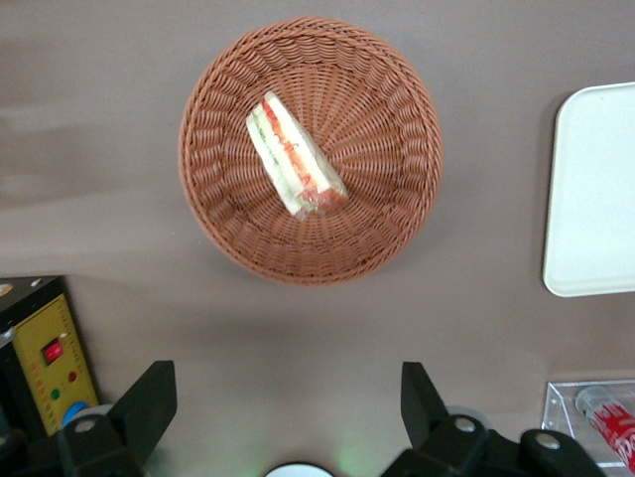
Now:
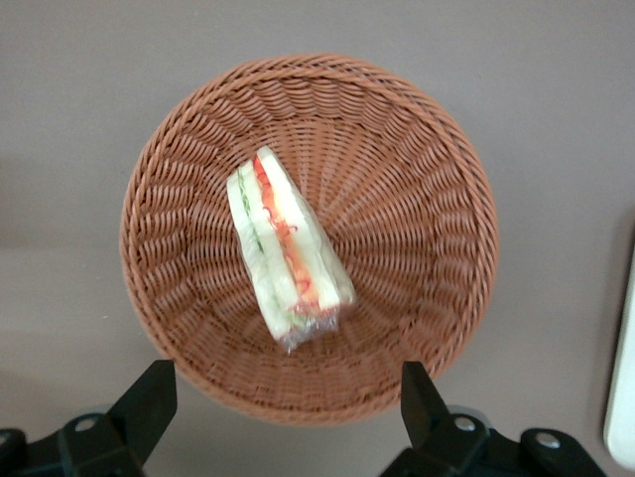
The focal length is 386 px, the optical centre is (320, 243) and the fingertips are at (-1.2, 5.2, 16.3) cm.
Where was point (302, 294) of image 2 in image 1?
[305, 185]
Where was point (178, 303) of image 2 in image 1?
[224, 213]
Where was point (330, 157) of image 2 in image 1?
[317, 92]
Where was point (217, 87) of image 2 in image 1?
[231, 53]
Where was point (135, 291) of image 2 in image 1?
[195, 206]
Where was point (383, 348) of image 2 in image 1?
[373, 228]
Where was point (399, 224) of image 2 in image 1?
[373, 136]
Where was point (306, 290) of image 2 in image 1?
[308, 183]
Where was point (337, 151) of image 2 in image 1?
[322, 87]
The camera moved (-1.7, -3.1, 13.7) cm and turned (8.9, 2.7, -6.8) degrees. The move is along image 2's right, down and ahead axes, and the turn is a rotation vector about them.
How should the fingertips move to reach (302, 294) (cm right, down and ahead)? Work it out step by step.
Match in image 1: (305, 185)
Lens distortion: small
With the camera's turn undone = (305, 185) rotated by (-8.9, -2.7, 6.8) degrees = (290, 243)
Shift in y = 243 - 294 = -51 px
Pixels from centre = 243 - 243 = 0 px
Depth = (focal length × move down - pixels from centre × move ahead) / shift = (386 × (-3.1) - 0 × 13.7) / (-51) = (-1196.6 - 0) / (-51) = -1196.6 / (-51) = 23.5 cm
Right of the camera = (x - centre x) × depth / focal length = (302 - 320) × 23.5 / 386 = -1.1 cm
Down from the camera = (y - centre y) × depth / focal length = (294 - 243) × 23.5 / 386 = 3.1 cm
From the fingertips = (right, down, depth) - fingertips = (-1.1, 3.1, 23.5) - (-1.2, 5.2, 16.3) = (0.1, -2.1, 7.2) cm
Between the fingers? no
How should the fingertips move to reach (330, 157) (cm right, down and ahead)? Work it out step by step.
Match in image 1: (317, 92)
Lens distortion: small
With the camera's turn undone = (317, 92) rotated by (-8.9, -2.7, 6.8) degrees = (313, 157)
Shift in x = 313 - 330 = -17 px
Pixels from centre = 313 - 320 = -7 px
Depth = (focal length × move right - pixels from centre × move ahead) / shift = (386 × (-1.7) - (-7) × 13.7) / (-17) = (-656.2 - (-95.9)) / (-17) = -560.3 / (-17) = 33.0 cm
Right of the camera = (x - centre x) × depth / focal length = (330 - 320) × 33.0 / 386 = 0.9 cm
Down from the camera = (y - centre y) × depth / focal length = (157 - 243) × 33.0 / 386 = -7.4 cm
From the fingertips = (right, down, depth) - fingertips = (0.9, -7.4, 33.0) - (-1.2, 5.2, 16.3) = (2.1, -12.6, 16.7) cm
Between the fingers? no
